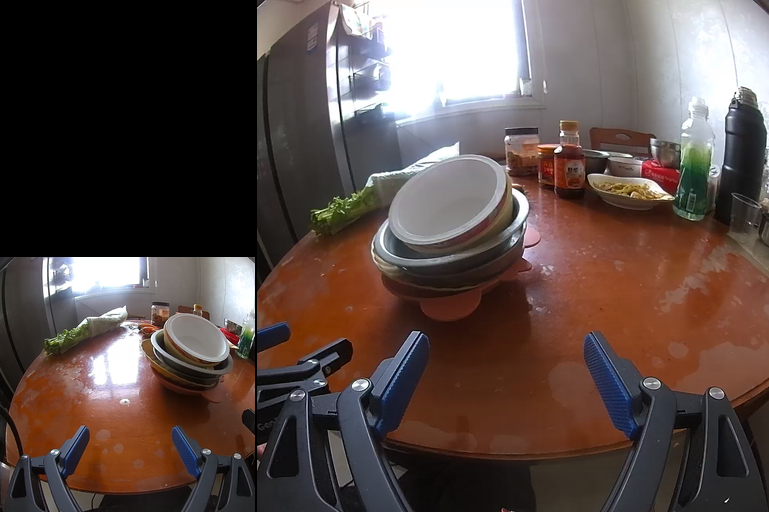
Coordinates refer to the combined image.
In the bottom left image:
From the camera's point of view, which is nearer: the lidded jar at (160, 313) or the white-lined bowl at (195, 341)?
The white-lined bowl is closest.
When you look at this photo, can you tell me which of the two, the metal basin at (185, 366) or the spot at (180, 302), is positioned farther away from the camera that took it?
The farther one is the spot at (180, 302).
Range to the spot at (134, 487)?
Its depth is about 9 centimeters.
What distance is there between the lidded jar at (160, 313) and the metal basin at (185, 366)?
Somewhere around 54 centimeters.
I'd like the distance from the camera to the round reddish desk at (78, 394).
Estimated at 19 centimeters.
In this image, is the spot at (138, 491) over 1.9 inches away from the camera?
yes
